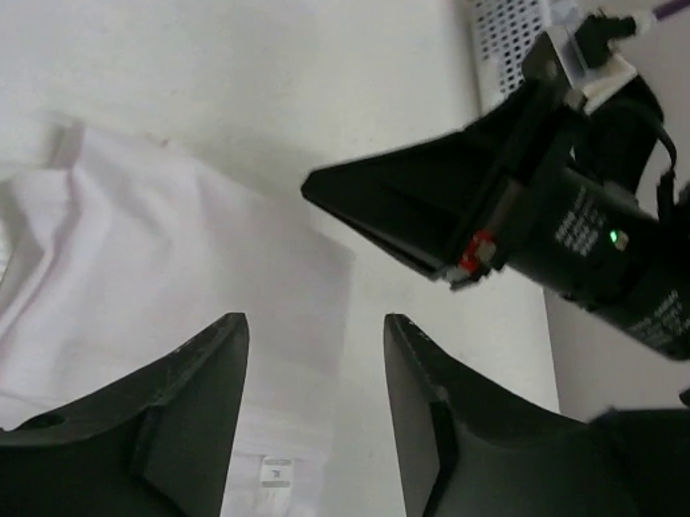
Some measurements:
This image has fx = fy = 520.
Of point (643, 473) and point (129, 408), the one with the larger depth is point (129, 408).
Between point (298, 4) and point (217, 436), the one closer to the camera is point (217, 436).
Comparing how far point (685, 354) and point (248, 408) are from the camera, the farther is point (248, 408).
